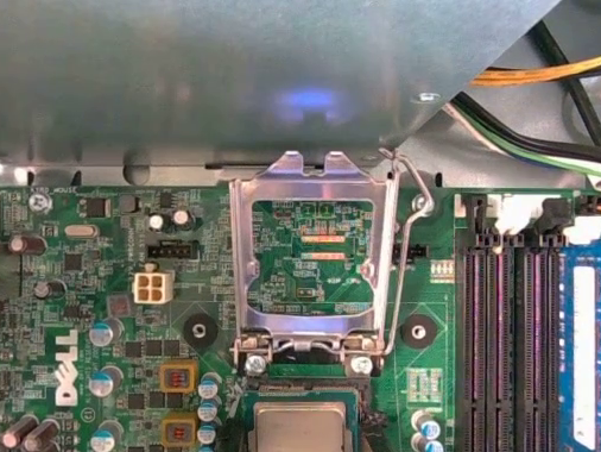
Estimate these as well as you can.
The distance from the green motherboard near <84, 305> to the cpu near <302, 451> is 89 millimetres.
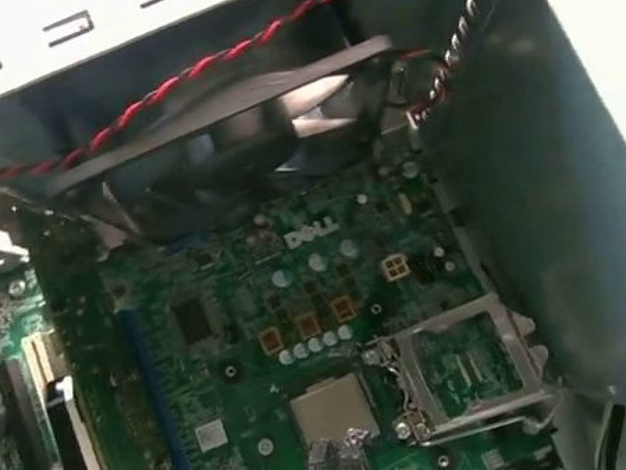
The distance from the spot at <86, 160> to the green motherboard near <223, 335> is 149 millimetres.
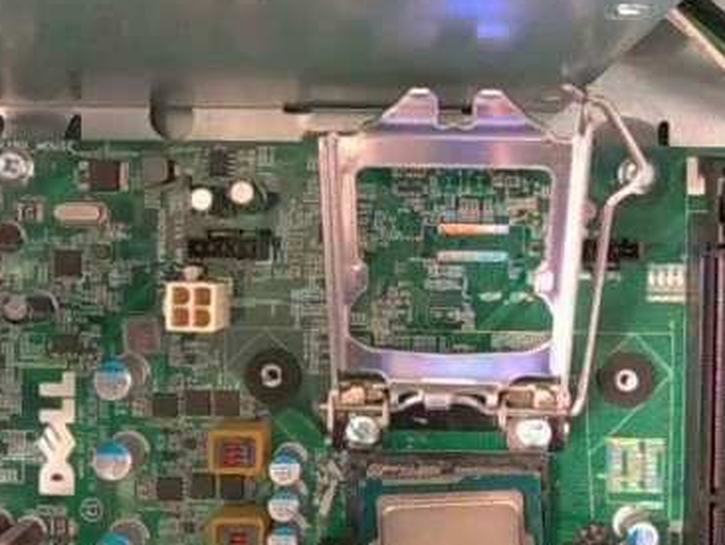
The distance from the green motherboard near <117, 359> to the spot at <185, 466> is 27 millimetres.
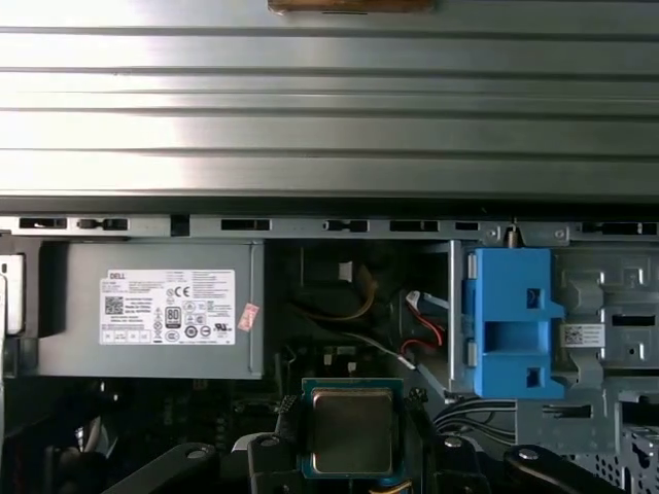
The distance from the power supply near <155, 308> to the spot at <72, 459> is 131 millimetres.
